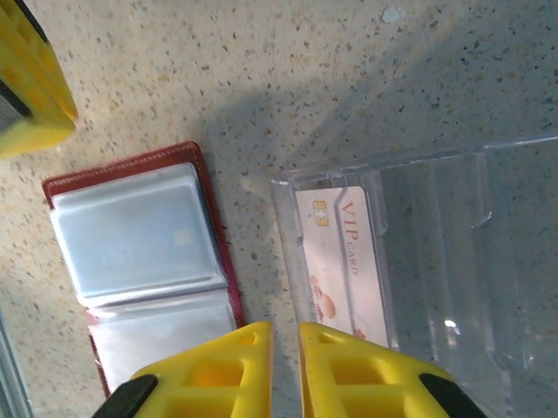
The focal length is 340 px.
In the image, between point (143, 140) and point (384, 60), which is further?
point (143, 140)

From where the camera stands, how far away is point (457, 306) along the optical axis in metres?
0.172

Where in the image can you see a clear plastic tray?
(453, 262)

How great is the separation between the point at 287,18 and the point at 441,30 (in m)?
0.072

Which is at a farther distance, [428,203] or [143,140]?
[143,140]

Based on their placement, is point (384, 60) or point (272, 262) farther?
point (272, 262)

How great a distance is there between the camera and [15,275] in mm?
226

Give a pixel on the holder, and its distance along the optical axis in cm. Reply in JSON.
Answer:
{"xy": [140, 245], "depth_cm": 18.9}

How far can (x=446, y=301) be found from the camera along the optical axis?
0.173m

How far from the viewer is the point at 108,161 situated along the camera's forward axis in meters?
0.198

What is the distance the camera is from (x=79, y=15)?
0.615ft

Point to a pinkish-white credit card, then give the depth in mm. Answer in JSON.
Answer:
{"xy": [344, 262], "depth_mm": 147}

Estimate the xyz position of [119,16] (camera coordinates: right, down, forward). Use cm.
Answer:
(-8.7, -10.7, 18.3)

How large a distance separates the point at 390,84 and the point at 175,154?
0.114m

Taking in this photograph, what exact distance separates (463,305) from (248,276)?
113 millimetres

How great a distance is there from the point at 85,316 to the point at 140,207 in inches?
3.70

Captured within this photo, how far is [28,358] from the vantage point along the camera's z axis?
0.773 ft

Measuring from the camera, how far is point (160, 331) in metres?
0.200

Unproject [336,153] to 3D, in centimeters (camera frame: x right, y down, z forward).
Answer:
(2.8, -3.0, 17.2)

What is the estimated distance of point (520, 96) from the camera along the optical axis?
0.152m
